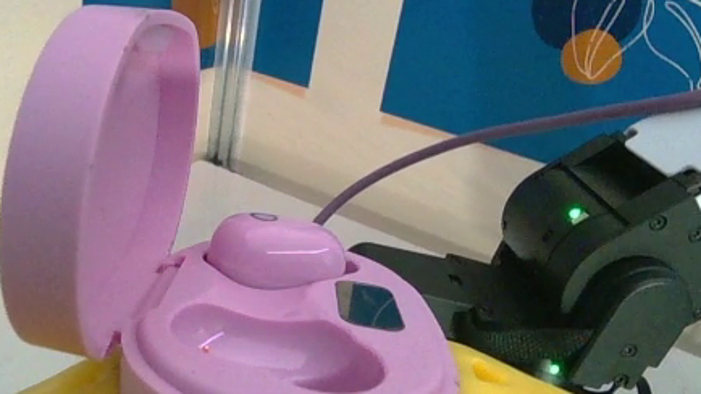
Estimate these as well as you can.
The longest measurement of the earbud @ column 264, row 249 is around 0.8 inches.
Edge to edge, the earbud @ column 264, row 249 spans 0.4 inches.
From the lens, the earbud @ column 264, row 249 is about 3.7 inches away.
